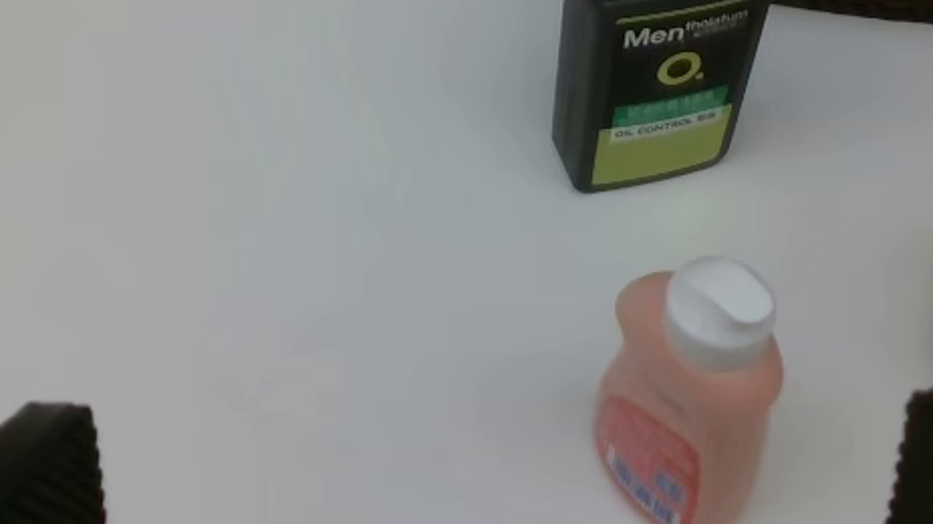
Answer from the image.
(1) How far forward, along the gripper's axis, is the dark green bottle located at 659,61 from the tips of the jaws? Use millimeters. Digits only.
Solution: 345
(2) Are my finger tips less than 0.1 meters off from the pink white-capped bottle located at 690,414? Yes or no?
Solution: no
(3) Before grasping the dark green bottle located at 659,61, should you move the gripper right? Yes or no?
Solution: yes
